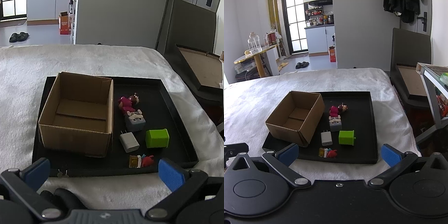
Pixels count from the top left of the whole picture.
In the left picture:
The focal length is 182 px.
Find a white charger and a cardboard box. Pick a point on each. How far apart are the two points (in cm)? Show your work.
White charger: pixel (129, 142), depth ≈ 42.1 cm
Cardboard box: pixel (78, 114), depth ≈ 47.6 cm
Offset across the image ≈ 14.4 cm
Depth offset = 47.6 - 42.1 = 5.5 cm
Straight-line distance = sqrt(offset across the image^2 + depth offset^2) = sqrt(14.4^2 + 5.5^2) = 15.4 cm
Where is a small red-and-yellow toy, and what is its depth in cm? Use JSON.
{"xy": [144, 161], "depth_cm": 38.3}
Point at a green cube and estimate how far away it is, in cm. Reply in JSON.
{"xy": [157, 138], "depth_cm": 40.9}
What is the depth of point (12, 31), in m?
2.23
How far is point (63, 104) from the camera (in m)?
0.50
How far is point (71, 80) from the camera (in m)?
0.47
